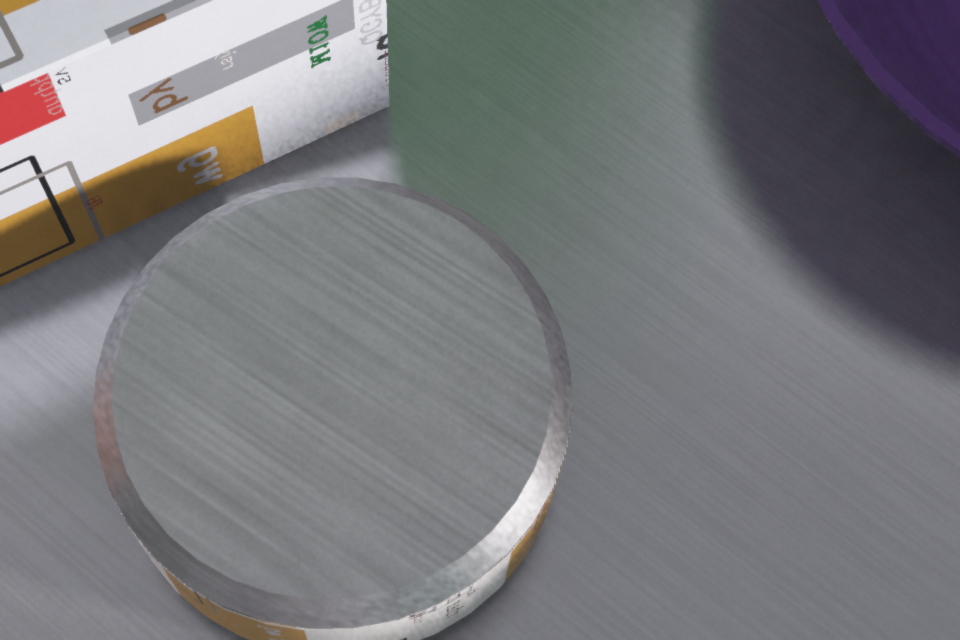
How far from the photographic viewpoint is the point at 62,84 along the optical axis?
0.266 meters

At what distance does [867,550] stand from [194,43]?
6.26 inches

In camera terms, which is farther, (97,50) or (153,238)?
(153,238)

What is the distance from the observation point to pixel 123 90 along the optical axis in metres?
0.277

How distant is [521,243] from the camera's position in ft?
1.059

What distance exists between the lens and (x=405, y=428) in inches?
10.62

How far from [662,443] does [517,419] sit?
0.047 m

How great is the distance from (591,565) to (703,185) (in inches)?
3.39

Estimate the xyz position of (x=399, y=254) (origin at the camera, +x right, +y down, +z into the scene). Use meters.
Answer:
(-0.015, -0.012, 0.282)

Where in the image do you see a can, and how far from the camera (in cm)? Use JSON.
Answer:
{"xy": [334, 412], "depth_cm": 27.0}

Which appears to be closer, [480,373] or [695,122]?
[480,373]

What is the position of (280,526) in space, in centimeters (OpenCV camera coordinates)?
(-3.4, 3.5, 26.2)

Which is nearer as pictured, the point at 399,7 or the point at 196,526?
the point at 196,526

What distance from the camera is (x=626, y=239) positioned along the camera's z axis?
324mm

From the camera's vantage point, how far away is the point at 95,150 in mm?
289

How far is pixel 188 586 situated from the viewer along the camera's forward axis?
10.34 inches

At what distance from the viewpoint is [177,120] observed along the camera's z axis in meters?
0.295
